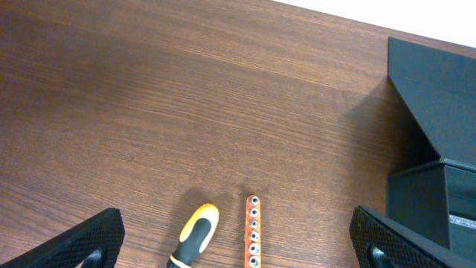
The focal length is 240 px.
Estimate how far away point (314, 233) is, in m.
0.28
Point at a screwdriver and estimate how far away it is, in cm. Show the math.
Position in the image: (201, 226)
Opposite edges: (181, 231), (207, 244)
Size in pixels = sqrt((207 - 181)^2 + (244 - 231)^2) = 29 px
True size ≈ 3.0 cm
Distance = focal length * true size / size in pixels = 240 * 3.0 / 29 = 24.8 cm
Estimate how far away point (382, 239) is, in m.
0.08
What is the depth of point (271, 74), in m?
0.36
